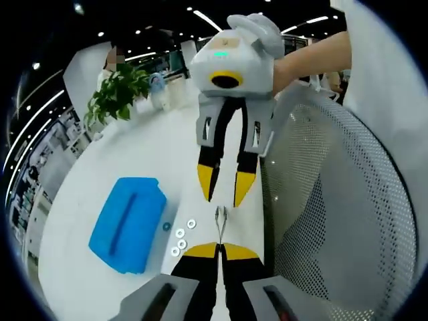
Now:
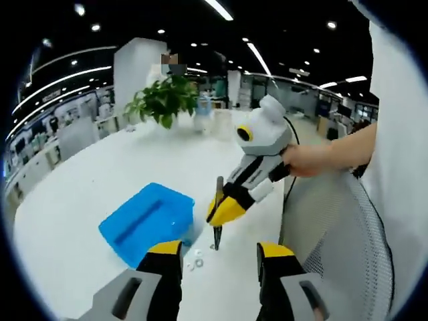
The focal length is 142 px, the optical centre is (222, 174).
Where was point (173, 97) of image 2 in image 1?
[125, 89]
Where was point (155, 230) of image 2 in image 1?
[136, 224]
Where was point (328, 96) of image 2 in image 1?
[291, 40]
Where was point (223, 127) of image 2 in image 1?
[181, 95]
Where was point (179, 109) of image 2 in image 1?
[133, 96]
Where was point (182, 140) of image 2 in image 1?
[146, 125]
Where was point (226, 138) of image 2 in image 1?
[186, 104]
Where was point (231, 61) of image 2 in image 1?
[181, 34]
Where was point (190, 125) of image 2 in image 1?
[150, 107]
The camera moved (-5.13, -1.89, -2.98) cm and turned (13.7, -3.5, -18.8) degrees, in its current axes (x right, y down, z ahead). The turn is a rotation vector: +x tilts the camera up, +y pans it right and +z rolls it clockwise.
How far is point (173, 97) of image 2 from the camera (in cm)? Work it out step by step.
Same point in image 1: (125, 89)
Lens distortion: too large to triangulate
Depth ≈ 55.3 cm
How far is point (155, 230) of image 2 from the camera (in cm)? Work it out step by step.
Same point in image 1: (136, 224)
Lens distortion: too large to triangulate
Depth ≈ 24.4 cm
